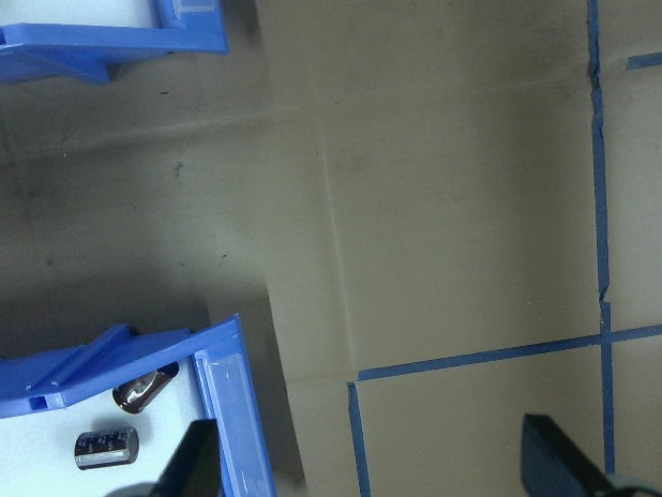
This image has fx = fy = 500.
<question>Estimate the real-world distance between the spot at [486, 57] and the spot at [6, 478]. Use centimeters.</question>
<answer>56.1 centimeters</answer>
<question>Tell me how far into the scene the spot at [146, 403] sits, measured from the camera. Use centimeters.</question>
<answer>41.1 centimeters</answer>
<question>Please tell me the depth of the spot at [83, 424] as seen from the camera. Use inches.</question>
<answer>17.3 inches</answer>
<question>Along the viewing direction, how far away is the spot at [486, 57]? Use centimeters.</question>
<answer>40.7 centimeters</answer>
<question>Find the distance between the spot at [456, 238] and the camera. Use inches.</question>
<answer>17.1 inches</answer>
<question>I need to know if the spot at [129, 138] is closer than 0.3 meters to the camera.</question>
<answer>no</answer>
